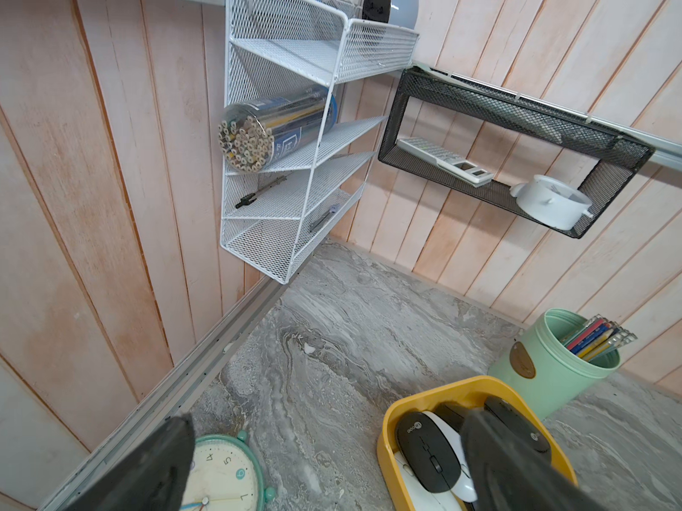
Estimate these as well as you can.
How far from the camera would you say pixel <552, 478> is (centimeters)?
about 6.4 centimeters

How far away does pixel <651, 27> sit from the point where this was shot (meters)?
about 0.415 meters

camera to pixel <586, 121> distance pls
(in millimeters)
about 433 millimeters

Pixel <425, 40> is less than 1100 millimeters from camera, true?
yes

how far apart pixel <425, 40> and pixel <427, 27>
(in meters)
about 0.017 meters

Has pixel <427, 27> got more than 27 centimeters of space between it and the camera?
yes

